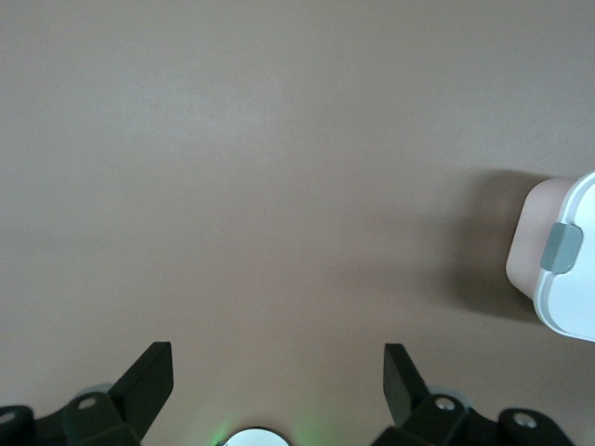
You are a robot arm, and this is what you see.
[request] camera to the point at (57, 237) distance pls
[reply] The z-distance from the camera to the point at (57, 237) is 64.4 cm.
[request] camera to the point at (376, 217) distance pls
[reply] The z-distance from the camera to the point at (376, 217) is 62.1 cm.
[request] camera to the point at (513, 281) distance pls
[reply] The z-distance from the camera to the point at (513, 281) is 60.6 cm.
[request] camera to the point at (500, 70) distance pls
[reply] The z-distance from the camera to the point at (500, 70) is 57.3 cm.
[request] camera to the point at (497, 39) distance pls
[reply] The z-distance from the camera to the point at (497, 39) is 56.5 cm.
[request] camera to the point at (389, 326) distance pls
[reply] The z-distance from the camera to the point at (389, 326) is 65.6 cm.
